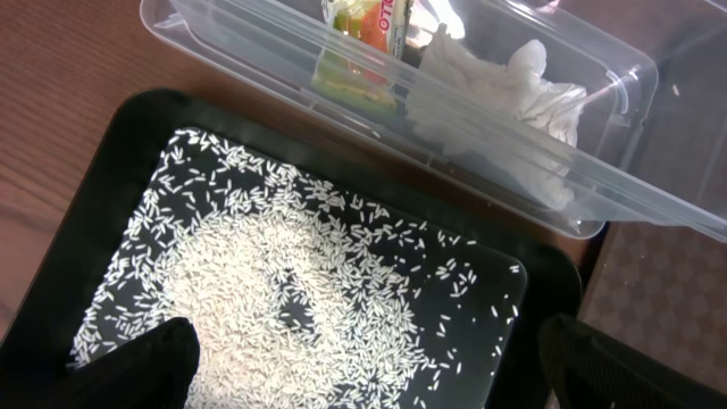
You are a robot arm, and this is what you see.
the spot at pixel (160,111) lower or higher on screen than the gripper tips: Higher
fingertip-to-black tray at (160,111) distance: 185 mm
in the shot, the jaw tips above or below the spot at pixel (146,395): Above
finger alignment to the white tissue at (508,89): Right 84 mm, up 39 mm
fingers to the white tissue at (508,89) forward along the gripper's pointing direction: 152 mm
